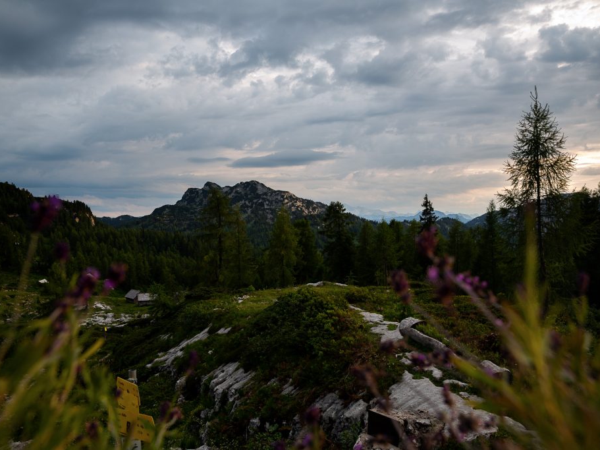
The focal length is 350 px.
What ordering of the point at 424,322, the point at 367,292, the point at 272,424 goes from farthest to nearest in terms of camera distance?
the point at 367,292 → the point at 424,322 → the point at 272,424

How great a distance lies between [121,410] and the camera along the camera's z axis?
350cm

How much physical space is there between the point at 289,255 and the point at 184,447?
3054 cm

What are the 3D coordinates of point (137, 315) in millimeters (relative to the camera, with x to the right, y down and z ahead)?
(-29614, 16622, 64906)

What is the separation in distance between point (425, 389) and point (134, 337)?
2258 centimetres

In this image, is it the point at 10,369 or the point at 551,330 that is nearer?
the point at 10,369

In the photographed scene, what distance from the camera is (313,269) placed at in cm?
4855

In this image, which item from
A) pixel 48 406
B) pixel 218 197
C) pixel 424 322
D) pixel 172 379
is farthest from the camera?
pixel 218 197

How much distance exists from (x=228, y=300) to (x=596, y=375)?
25.4 metres

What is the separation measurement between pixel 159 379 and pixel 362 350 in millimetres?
11026

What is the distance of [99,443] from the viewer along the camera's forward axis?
137 cm

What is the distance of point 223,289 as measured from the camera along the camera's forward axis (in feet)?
102

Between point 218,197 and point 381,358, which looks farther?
point 218,197

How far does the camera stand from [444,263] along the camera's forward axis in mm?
1490

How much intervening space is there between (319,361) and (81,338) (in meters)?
10.1

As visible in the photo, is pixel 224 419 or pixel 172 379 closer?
pixel 224 419

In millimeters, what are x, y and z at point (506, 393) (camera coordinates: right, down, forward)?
(663, 539, 1088)

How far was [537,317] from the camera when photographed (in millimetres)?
1030

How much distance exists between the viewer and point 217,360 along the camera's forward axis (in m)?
15.4

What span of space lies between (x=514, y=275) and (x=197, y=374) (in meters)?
18.7

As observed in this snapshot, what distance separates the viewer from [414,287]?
2883cm

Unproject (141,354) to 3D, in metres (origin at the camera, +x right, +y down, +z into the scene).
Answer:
(-9.44, 7.72, 21.10)

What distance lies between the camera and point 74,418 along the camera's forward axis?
4.30 ft
